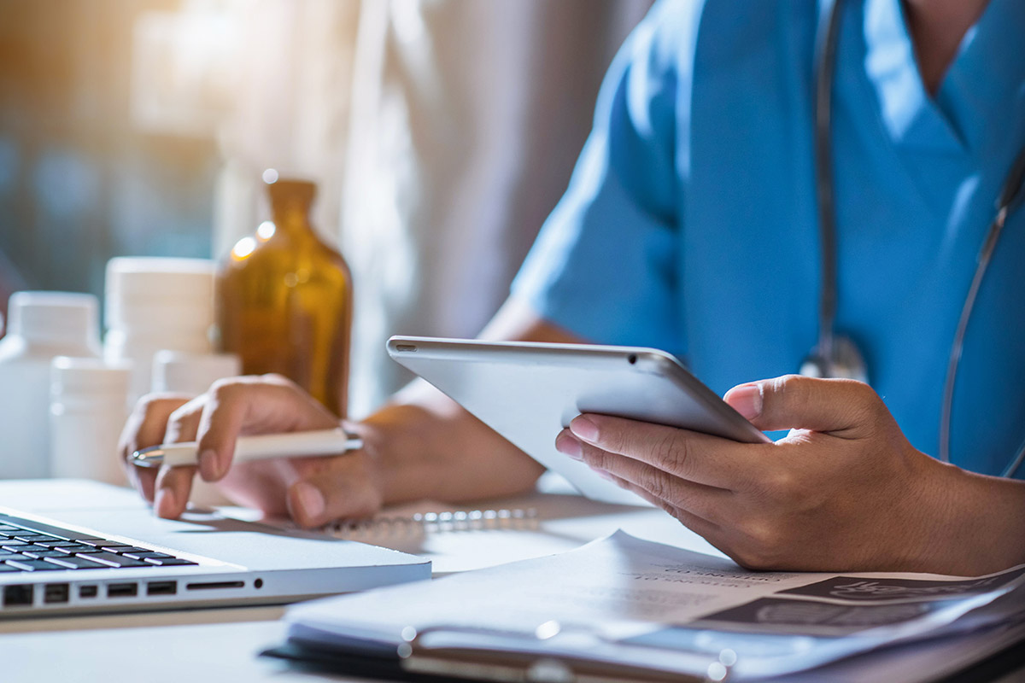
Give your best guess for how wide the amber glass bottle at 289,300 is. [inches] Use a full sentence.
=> The width of the amber glass bottle at 289,300 is 3.5 inches.
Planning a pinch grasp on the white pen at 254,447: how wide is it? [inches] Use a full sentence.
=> To grasp the white pen at 254,447, the gripper must open about 0.4 inches.
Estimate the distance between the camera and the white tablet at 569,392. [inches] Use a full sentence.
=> From the lens, the white tablet at 569,392 is about 27.0 inches away.
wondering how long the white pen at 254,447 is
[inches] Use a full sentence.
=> At its longest, the white pen at 254,447 measures roughly 4.8 inches.
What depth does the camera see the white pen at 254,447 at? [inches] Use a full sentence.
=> In camera coordinates, the white pen at 254,447 has a depth of 33.5 inches.
